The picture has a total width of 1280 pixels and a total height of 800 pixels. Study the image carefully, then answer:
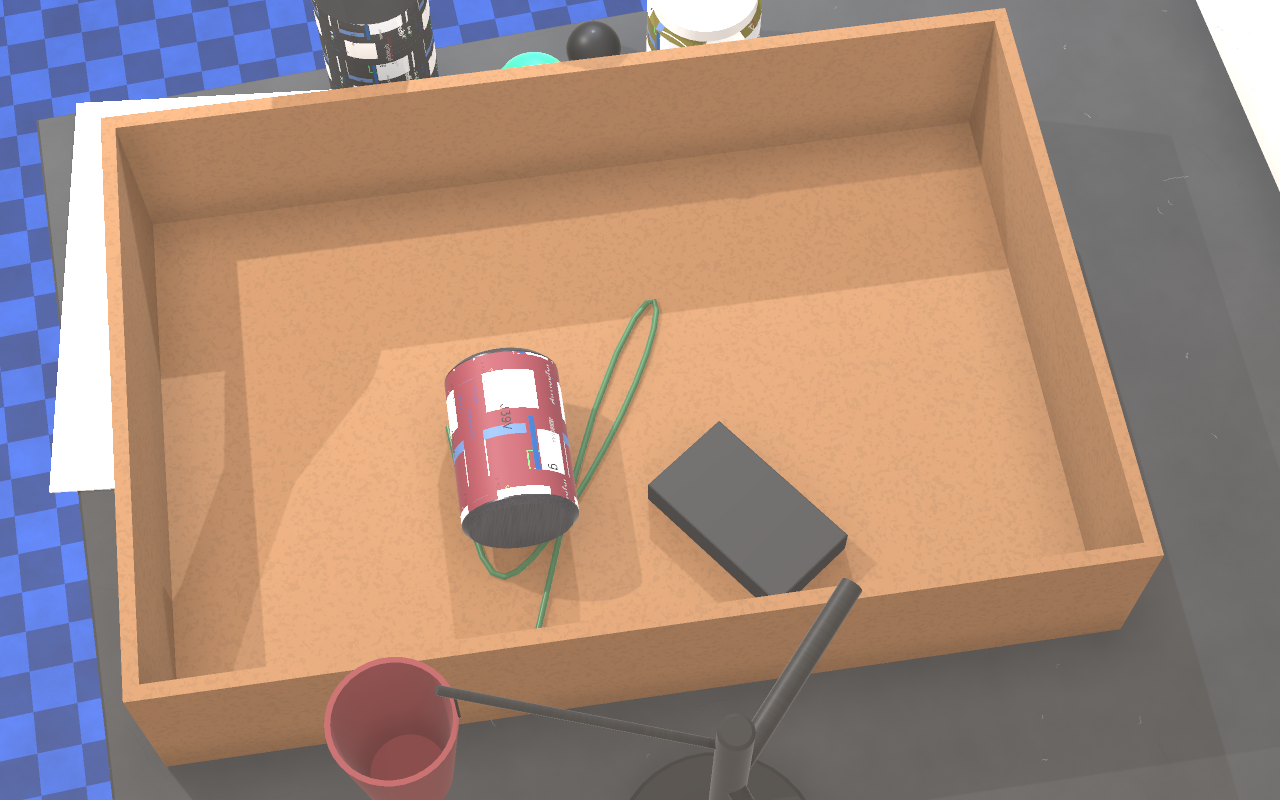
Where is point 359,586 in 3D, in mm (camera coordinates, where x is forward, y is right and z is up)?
(1306, -178, -119)

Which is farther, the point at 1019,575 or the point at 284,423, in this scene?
the point at 284,423

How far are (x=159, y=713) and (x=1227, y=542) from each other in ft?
2.223

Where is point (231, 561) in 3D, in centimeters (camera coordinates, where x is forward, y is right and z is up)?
(131.3, -26.1, -10.3)

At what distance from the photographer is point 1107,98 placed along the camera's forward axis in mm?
1486

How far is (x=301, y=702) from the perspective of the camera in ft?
3.906

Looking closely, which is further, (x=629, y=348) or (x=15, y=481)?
(x=15, y=481)

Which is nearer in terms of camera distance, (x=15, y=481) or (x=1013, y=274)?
(x=1013, y=274)

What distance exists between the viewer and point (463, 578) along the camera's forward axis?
4.292ft

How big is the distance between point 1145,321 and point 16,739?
131.2 cm

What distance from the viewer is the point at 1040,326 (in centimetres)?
135.4

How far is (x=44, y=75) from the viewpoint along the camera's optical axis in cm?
253.7

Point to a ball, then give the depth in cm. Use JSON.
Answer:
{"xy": [592, 41], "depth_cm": 146.0}

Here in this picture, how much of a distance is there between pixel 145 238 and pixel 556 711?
551mm

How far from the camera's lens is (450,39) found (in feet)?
8.412

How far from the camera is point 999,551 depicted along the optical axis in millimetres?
1318

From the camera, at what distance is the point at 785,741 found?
1.265 meters

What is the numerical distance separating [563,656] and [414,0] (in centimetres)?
44.5
